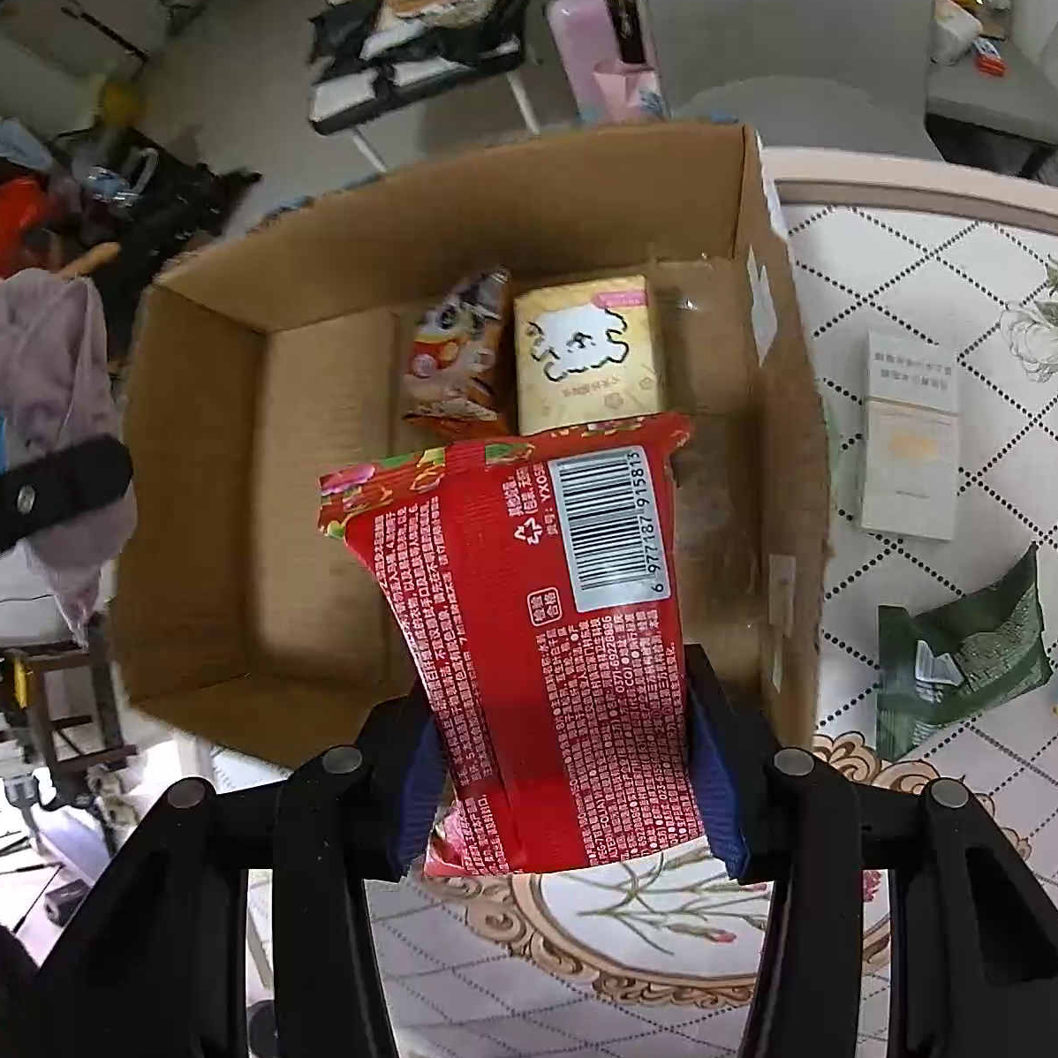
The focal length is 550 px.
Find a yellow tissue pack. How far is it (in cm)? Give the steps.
Location: (588, 358)
Endpoints: (516, 364), (653, 342)
Apparent size = sqrt((653 - 516)^2 + (364 - 342)^2) = 139 px
True size: about 6.2 cm
Depth = focal length * true size / apparent size = 550 * 6.2 / 139 = 24.5 cm
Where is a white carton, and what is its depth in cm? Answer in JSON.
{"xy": [909, 448], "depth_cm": 23.2}
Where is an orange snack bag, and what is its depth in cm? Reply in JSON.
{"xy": [458, 358], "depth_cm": 24.9}
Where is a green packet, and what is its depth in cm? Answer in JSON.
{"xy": [956, 660], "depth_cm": 19.5}
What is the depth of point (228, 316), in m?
0.297
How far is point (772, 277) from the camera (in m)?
0.179
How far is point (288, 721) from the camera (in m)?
0.236
